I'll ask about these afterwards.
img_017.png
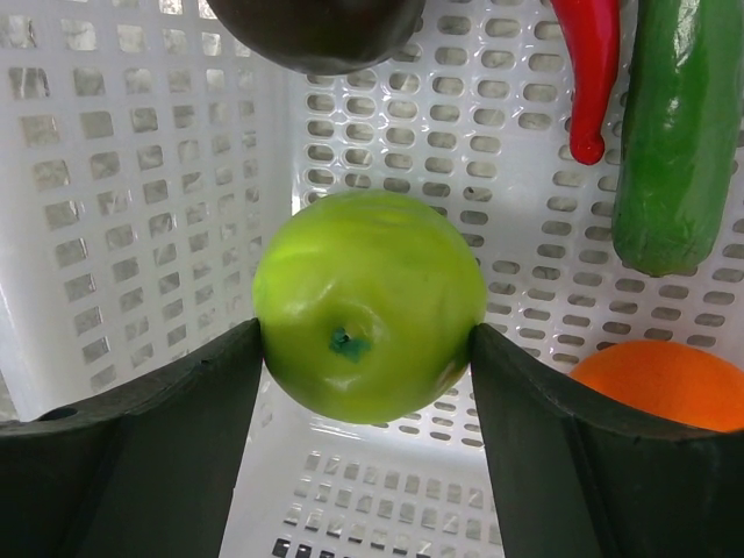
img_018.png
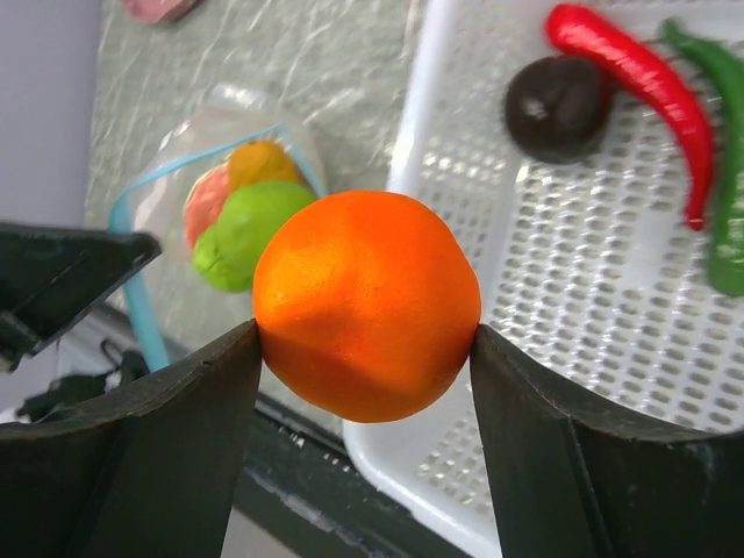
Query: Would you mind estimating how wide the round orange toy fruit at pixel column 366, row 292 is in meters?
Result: 0.069 metres
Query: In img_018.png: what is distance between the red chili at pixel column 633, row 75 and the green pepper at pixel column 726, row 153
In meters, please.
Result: 0.065 metres
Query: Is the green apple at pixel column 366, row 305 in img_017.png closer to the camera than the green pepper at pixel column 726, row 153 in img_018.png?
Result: yes
